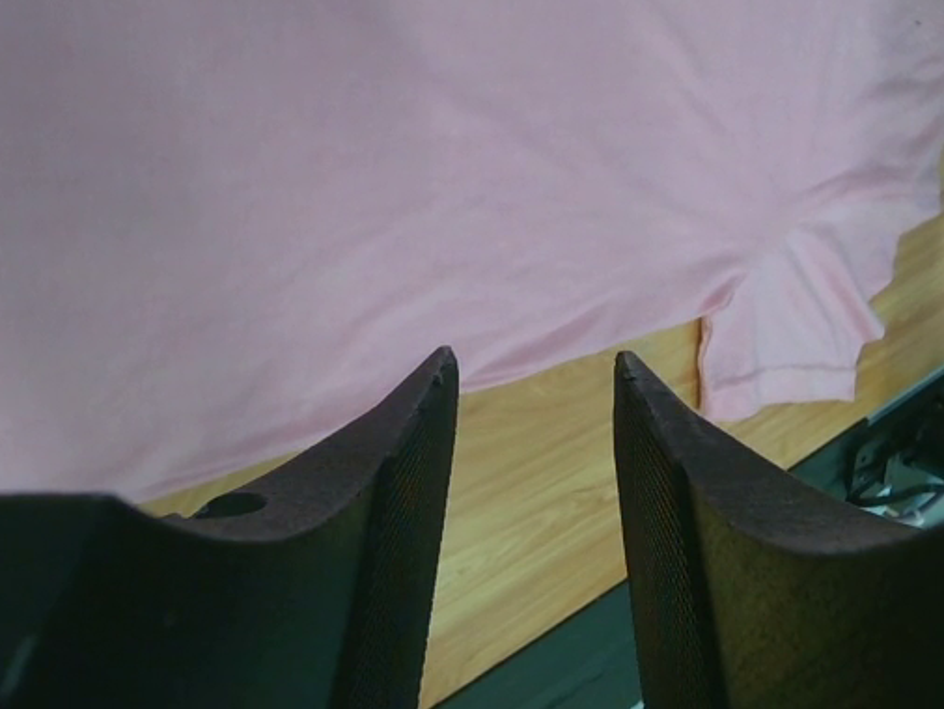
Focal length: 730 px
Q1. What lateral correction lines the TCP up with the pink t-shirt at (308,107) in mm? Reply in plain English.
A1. The horizontal offset in the image from the tool tip to the pink t-shirt is 76mm to the left.

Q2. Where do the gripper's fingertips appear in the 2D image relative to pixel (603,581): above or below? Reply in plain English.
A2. The gripper's fingertips appear above pixel (603,581) in the 2D image.

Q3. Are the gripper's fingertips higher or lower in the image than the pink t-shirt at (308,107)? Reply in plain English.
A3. In the image, the gripper's fingertips appear lower than the pink t-shirt at (308,107).

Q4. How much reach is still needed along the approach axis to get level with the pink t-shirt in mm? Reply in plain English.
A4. Ignoring sideways offset, the pink t-shirt is ahead of the fingertips along the approach axis by 117mm.

